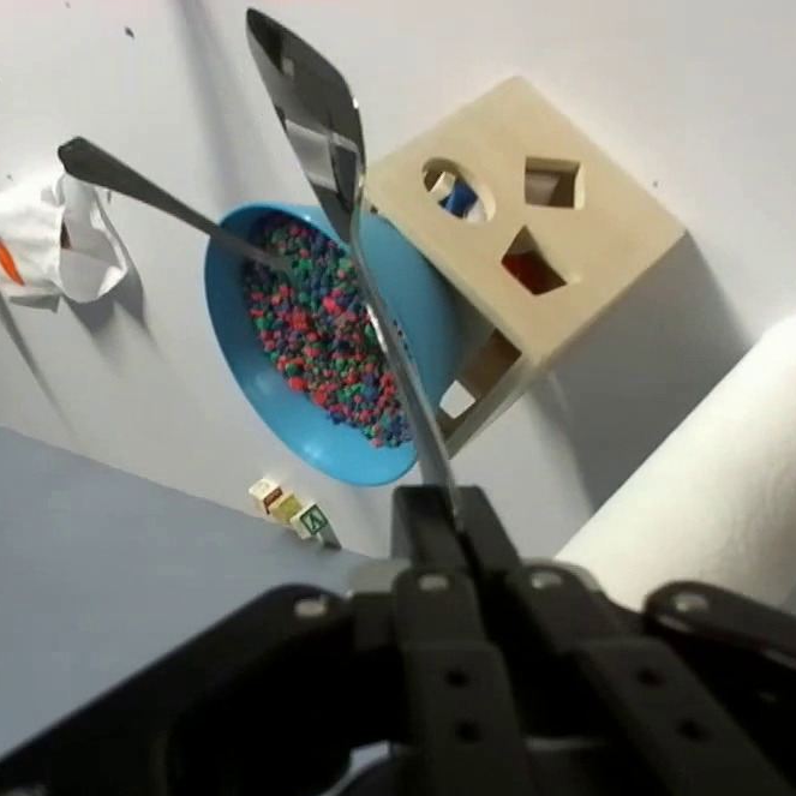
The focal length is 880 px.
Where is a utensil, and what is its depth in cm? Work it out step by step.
Position in the image: (132, 189)
Endpoints: (59, 148), (283, 259)
Span in pixels = sqrt((283 - 59)**2 + (259 - 148)**2) = 250 px
Physical span ~ 13.8 cm
Distance = focal length * physical span / span in pixels = 880 * 13.8 / 250 = 48.6 cm
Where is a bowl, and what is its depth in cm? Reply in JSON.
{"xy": [422, 276], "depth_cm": 46.4}
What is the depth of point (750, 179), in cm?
47.5
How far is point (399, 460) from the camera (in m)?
0.51
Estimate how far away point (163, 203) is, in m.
0.50
